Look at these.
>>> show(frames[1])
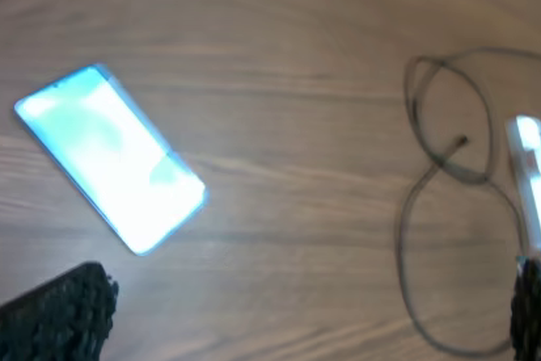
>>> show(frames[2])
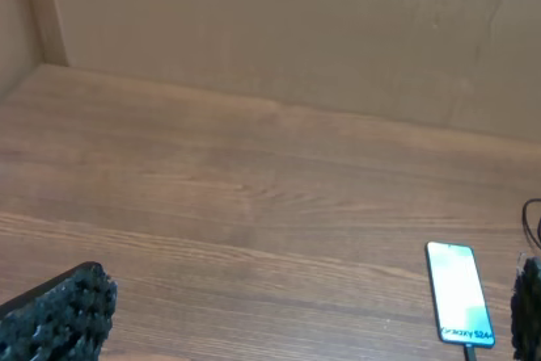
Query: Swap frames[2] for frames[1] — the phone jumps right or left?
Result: Left.
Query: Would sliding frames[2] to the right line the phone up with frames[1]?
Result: No.
